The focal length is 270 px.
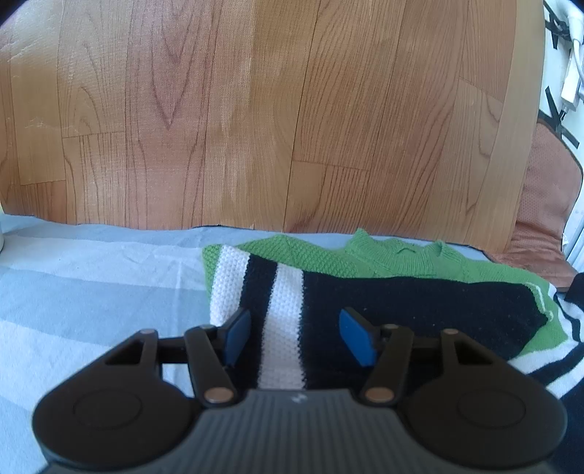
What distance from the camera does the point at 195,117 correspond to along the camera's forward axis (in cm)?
22.4

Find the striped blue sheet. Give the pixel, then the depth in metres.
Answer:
(91,277), 0.175 metres

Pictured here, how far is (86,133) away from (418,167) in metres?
0.38

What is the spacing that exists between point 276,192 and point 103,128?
20.2cm

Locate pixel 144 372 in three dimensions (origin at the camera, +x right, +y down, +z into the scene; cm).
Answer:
(-4.4, 3.5, 6.3)

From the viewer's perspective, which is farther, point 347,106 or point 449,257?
point 449,257

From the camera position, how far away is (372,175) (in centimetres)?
28.8

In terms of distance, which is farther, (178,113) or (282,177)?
(282,177)

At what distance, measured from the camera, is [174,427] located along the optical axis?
0.05 meters

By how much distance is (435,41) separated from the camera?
0.20m

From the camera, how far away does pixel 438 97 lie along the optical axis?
244 millimetres

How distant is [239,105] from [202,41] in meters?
0.08

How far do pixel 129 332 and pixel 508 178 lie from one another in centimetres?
47.7

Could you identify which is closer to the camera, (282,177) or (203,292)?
(203,292)

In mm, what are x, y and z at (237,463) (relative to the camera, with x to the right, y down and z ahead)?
(-11, 40, 38)

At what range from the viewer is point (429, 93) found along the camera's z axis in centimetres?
24.1

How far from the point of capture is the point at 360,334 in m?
0.11

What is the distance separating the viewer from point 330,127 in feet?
0.83
